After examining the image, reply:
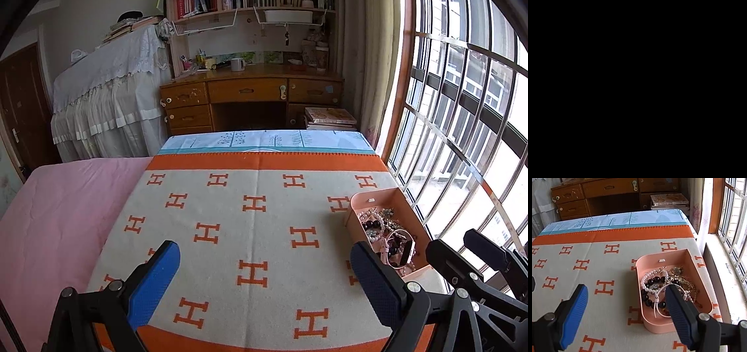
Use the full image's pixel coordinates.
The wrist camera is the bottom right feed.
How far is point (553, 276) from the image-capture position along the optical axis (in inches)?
15.81

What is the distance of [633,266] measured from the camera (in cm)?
40.2

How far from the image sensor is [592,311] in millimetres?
314

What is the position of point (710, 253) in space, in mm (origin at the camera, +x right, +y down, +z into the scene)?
(468, -65, 910)

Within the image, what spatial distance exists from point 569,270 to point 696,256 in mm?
364

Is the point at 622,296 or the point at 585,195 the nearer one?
the point at 622,296

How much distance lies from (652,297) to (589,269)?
0.648 ft

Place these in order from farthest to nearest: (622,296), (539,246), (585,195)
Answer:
1. (585,195)
2. (539,246)
3. (622,296)

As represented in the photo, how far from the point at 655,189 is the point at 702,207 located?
52.5 centimetres

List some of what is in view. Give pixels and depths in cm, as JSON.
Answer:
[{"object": "pink tray", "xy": [675, 253], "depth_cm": 36.1}]

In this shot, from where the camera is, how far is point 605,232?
54.2cm

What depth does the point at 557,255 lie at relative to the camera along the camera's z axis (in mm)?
473

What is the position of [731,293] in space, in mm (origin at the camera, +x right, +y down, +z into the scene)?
(479, 161, 678)

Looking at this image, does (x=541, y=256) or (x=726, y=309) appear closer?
(x=541, y=256)

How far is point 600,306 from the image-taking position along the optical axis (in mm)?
323

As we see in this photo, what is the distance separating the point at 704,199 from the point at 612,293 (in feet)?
2.221

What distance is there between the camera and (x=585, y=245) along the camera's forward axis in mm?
494

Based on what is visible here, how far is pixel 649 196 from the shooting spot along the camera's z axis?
1.157 m
